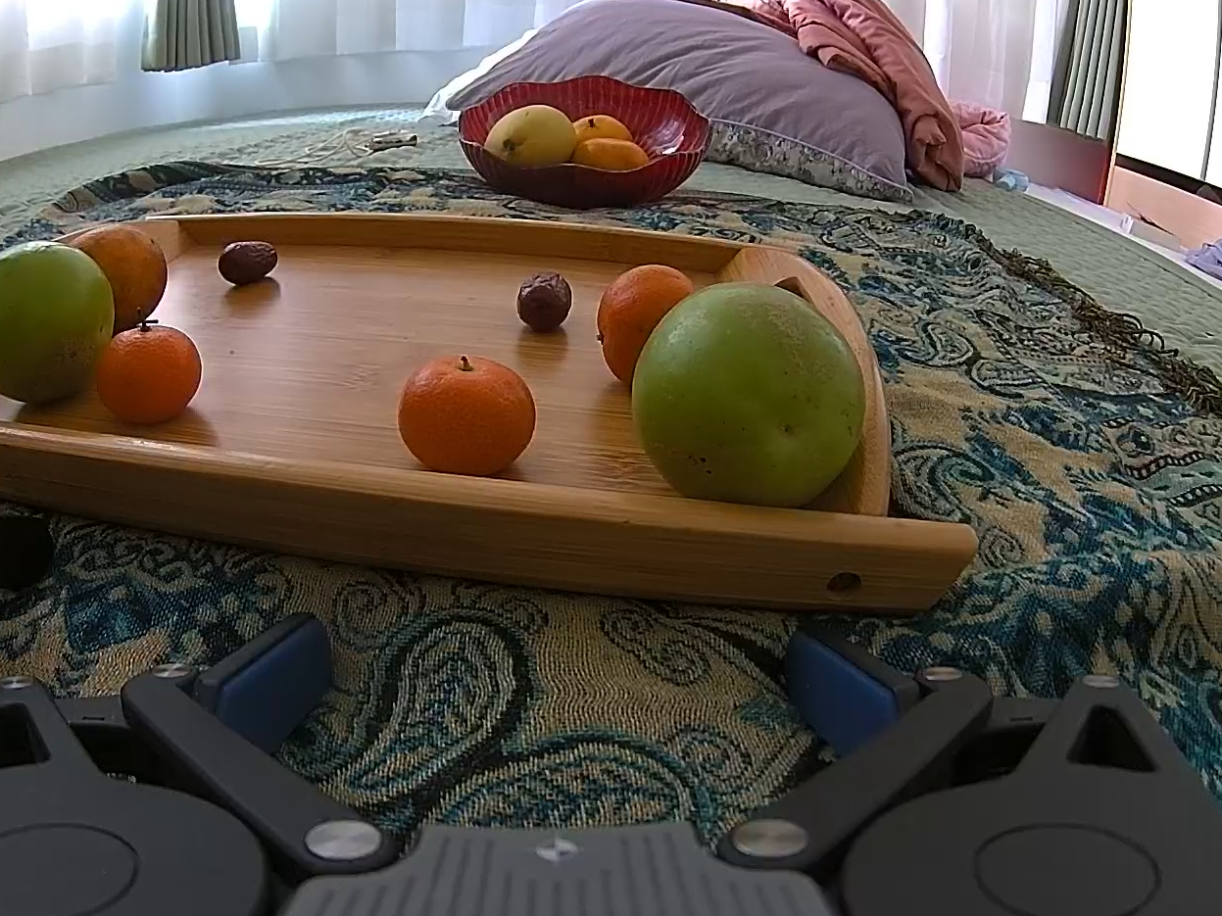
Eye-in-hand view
- Compared to the purple pillow at pixel (x=714, y=73), is the wooden tray at pixel (x=372, y=506) more to the left or to the right in this photo?
- Left
- Is the green apple down or up from the red bowl at pixel (x=585, y=186) as it appears in the image?
- Down
- What is the depth of the red bowl at pixel (x=585, y=186) relative to the purple pillow at pixel (x=714, y=73), as seen from the camera: closer or farther?
- Closer
